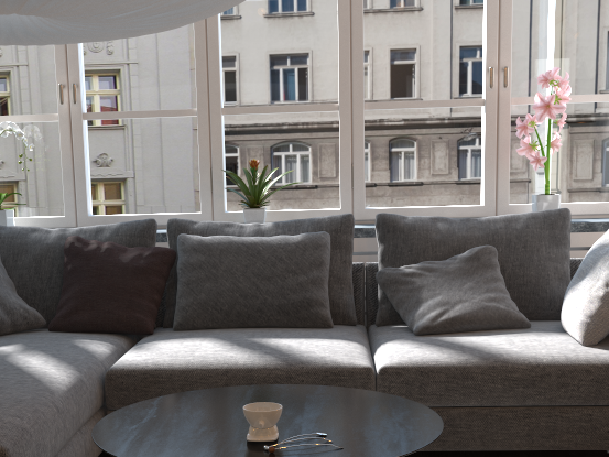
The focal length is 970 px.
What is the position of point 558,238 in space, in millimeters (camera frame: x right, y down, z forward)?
(1065, 47, 4182)

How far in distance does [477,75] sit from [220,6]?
5591 cm

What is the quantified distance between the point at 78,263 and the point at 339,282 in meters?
1.11

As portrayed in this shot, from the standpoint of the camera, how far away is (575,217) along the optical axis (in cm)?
481

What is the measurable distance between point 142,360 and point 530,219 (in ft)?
5.88

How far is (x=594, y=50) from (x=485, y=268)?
51521mm

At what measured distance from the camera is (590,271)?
3664mm

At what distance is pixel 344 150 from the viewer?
4.81 meters

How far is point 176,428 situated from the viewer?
2281 millimetres

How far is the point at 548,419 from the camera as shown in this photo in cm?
332

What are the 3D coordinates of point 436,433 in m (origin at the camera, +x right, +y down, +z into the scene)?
(0.30, 0.47, 2.21)

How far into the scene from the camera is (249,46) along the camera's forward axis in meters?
60.6

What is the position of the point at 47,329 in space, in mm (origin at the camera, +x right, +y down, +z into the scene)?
(-1093, 427, 4081)

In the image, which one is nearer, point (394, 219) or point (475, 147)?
point (394, 219)

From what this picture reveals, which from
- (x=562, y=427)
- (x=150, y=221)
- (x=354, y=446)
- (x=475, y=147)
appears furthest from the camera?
(x=475, y=147)

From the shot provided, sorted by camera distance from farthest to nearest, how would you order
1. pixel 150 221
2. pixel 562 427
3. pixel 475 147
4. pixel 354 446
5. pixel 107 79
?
pixel 107 79 → pixel 475 147 → pixel 150 221 → pixel 562 427 → pixel 354 446

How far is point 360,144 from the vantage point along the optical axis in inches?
189

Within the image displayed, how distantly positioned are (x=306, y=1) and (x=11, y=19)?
5844 centimetres

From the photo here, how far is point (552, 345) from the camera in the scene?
3.51m

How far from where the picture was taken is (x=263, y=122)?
6061cm

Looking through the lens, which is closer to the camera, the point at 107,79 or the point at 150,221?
the point at 150,221

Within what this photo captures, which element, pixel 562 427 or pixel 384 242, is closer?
pixel 562 427

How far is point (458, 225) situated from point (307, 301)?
29.9 inches
